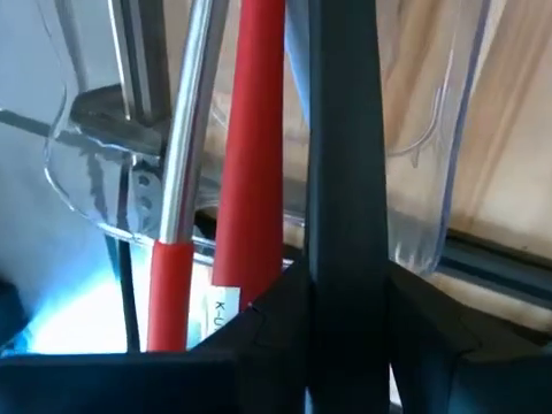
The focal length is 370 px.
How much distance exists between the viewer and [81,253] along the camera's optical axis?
6.866ft

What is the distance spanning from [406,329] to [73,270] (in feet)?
8.118

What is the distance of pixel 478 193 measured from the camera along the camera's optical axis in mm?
196

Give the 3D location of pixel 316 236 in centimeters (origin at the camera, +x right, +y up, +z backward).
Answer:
(1.0, -0.7, -8.8)

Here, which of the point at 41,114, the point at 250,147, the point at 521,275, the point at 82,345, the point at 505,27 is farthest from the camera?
the point at 82,345

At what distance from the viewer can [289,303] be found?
0.251ft

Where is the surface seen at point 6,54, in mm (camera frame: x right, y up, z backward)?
(-1005, 571, -1492)

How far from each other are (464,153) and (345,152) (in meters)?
0.129

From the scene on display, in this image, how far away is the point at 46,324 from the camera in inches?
111.35

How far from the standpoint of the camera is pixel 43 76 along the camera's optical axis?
146.7 centimetres

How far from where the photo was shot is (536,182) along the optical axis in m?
0.180

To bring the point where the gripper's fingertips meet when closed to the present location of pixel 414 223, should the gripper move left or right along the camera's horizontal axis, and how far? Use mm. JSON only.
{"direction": "right", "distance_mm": 63}

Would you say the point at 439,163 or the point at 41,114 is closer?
the point at 439,163

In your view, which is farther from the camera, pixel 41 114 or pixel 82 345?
pixel 82 345

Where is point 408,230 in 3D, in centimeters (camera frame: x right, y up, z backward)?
(8.0, -1.4, -21.8)

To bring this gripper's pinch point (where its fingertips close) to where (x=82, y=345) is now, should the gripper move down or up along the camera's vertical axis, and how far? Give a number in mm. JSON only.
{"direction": "down", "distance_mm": 967}

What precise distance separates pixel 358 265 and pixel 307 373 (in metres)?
0.027

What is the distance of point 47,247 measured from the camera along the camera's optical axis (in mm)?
2230

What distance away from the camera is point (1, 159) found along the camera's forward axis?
196.5 cm

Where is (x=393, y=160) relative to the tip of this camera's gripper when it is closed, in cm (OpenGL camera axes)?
(4.7, 4.7, -10.0)

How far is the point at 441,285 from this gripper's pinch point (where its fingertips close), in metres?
0.136

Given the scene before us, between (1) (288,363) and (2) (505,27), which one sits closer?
(1) (288,363)

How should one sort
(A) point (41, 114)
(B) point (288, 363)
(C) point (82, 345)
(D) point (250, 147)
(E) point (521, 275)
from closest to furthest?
(B) point (288, 363)
(D) point (250, 147)
(E) point (521, 275)
(A) point (41, 114)
(C) point (82, 345)

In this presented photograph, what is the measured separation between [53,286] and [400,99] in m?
2.754

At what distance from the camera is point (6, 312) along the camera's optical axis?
106.84 inches

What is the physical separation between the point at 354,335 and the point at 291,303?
18 millimetres

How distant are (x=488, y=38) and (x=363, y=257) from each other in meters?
0.139
